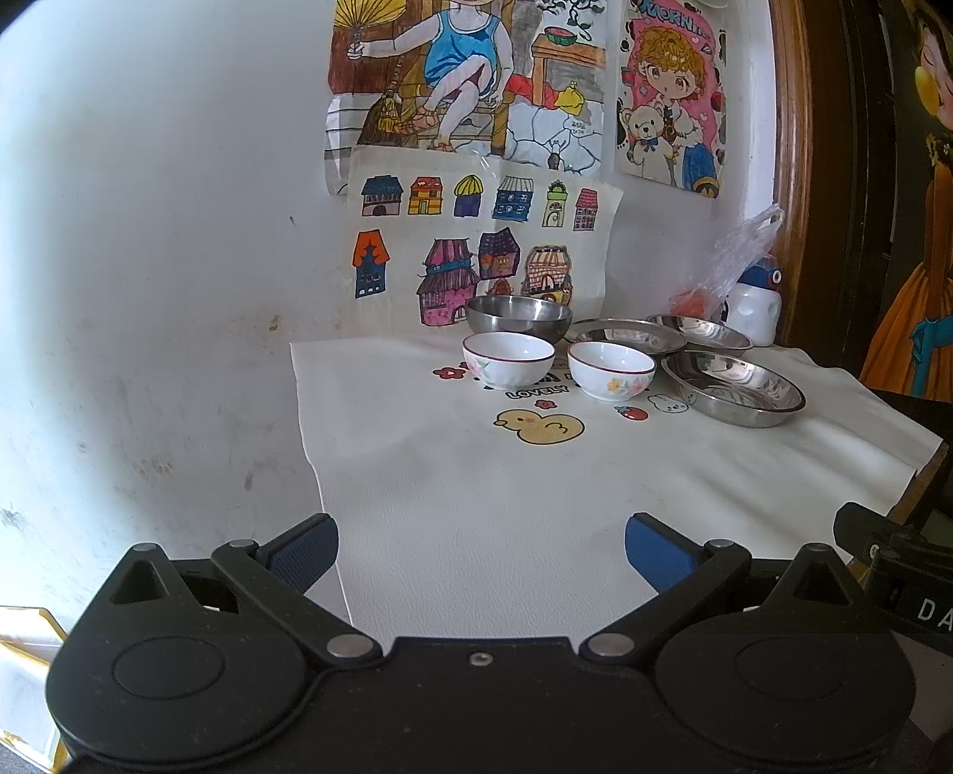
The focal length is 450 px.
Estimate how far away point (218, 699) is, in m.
0.041
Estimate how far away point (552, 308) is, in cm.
53.4
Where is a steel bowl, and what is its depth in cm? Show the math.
Pixel: (541, 326)
Edge pixels: (466, 310), (570, 324)
Apparent size = √((570 − 466)² + (324 − 310)²) = 105 px
True size ≈ 11.7 cm
Depth = focal length × true size / apparent size = 450 × 11.7 / 105 = 50.1 cm
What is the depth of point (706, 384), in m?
0.433
